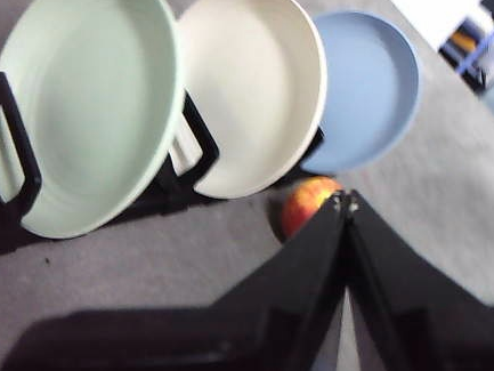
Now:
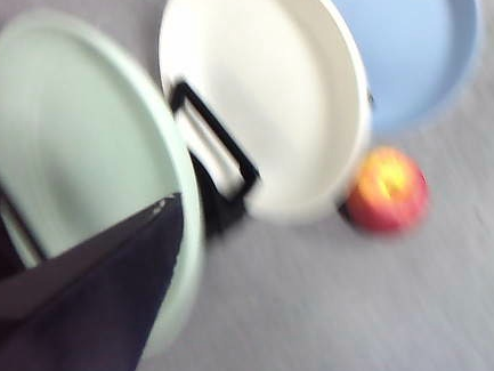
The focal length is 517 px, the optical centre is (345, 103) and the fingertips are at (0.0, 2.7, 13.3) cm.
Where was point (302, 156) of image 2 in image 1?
[256, 149]
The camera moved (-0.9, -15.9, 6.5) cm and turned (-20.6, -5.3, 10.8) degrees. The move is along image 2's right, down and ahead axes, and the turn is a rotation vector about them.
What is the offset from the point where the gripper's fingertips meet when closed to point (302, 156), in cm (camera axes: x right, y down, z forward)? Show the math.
In image 1: (256, 149)
Lens distortion: small
Corrected for the turn = (256, 149) rotated by (20.6, 5.3, -10.8) degrees = (295, -27)
Parallax in y = -27 - 156 = -183 px
Pixels from centre = -27 - 103 = -130 px
Depth = (focal length * move down - pixels from centre * move ahead) / parallax = (517 * (-15.9) - (-130) * 6.5) / (-183) = (-8220.3 - (-845)) / (-183) = -7375.3 / (-183) = 40.3 cm
Right of the camera = (x - centre x) * depth / focal length = (302 - 345) * 40.3 / 517 = -3.4 cm
Down from the camera = (y - centre y) * depth / focal length = (156 - 103) * 40.3 / 517 = 4.1 cm
From the fingertips = (right, down, depth) - fingertips = (-3.4, 4.1, 40.3) - (0.0, 2.7, 13.3) = (-3.4, 1.4, 27.0) cm
Between the fingers? no
